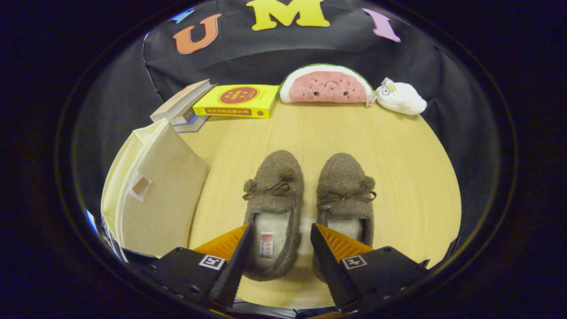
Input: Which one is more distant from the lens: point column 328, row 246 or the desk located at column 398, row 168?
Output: the desk located at column 398, row 168
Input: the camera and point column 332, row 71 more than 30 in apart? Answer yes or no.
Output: no
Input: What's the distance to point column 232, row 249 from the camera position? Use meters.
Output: 0.082 m
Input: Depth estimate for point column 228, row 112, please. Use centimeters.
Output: 37.6 cm
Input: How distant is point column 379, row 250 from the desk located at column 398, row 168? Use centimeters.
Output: 27.9 cm
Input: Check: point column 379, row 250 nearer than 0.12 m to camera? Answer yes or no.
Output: yes
